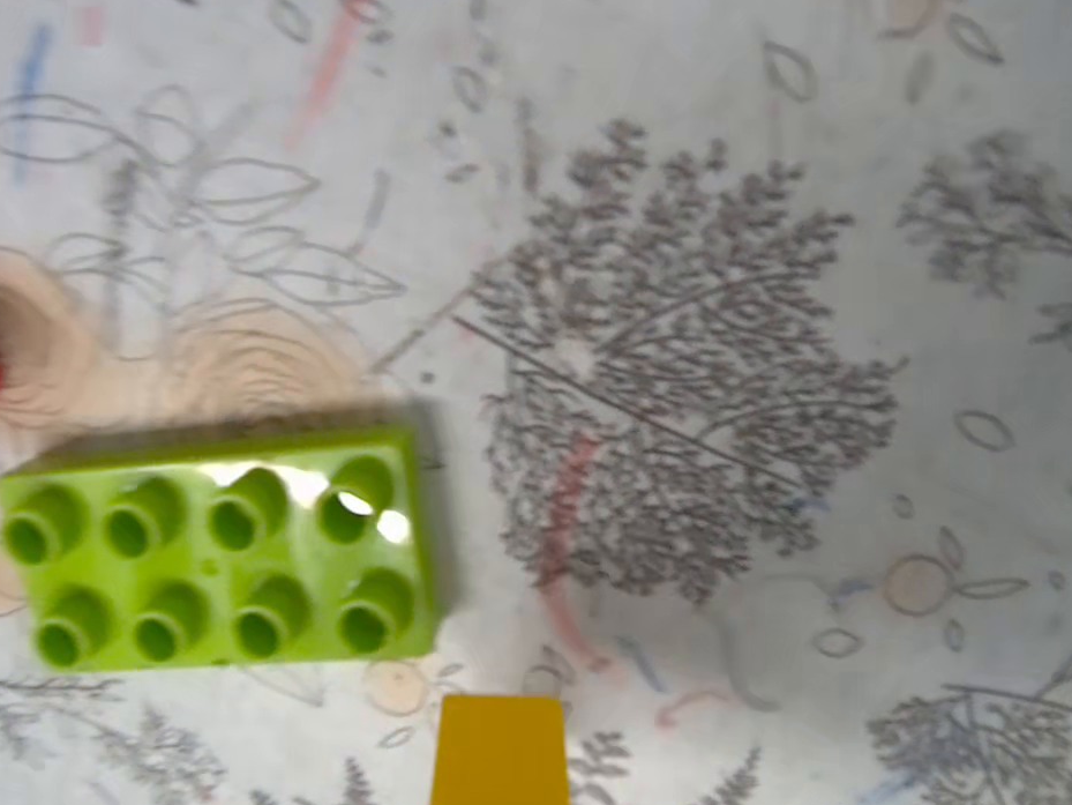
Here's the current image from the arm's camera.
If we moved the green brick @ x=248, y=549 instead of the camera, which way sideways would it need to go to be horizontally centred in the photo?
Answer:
right
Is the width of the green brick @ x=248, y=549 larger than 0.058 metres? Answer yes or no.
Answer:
no
